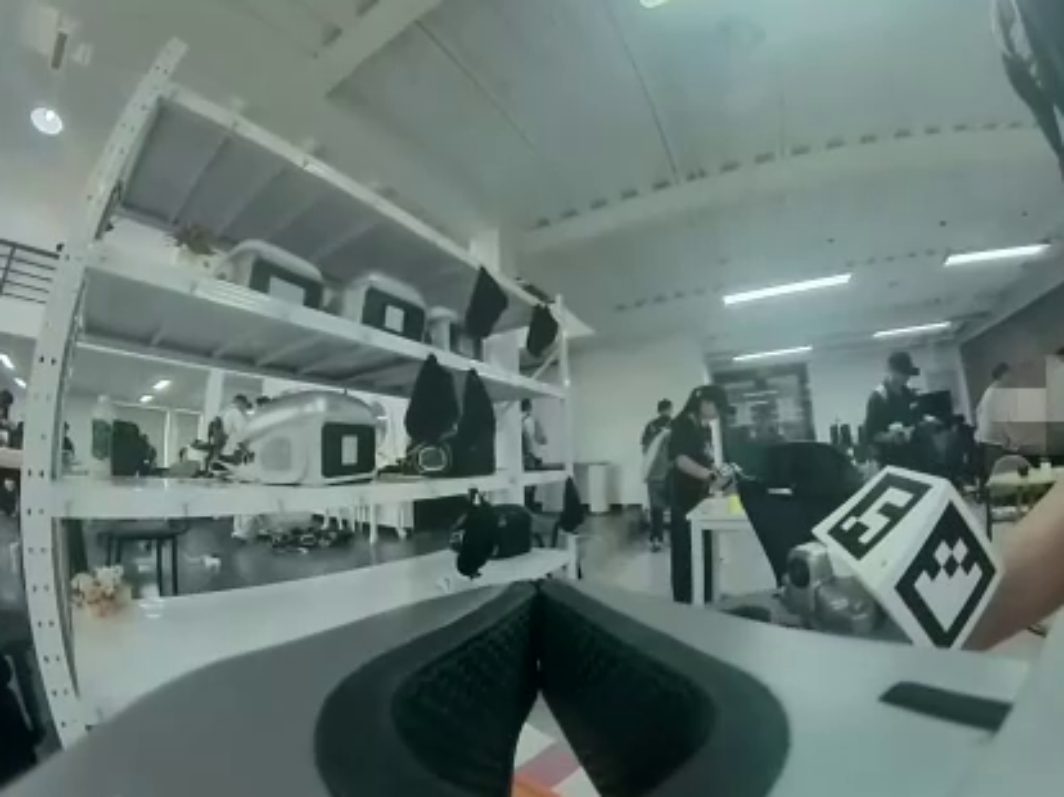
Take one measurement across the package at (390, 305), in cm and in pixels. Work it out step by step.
Real span ≈ 27.2 cm
Endpoints: (344, 289), (424, 317)
Span in pixels = √((424 - 344)² + (317 - 289)²) = 85 px
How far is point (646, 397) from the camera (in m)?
5.206
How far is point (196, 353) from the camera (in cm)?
101.6
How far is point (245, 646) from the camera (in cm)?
68.9
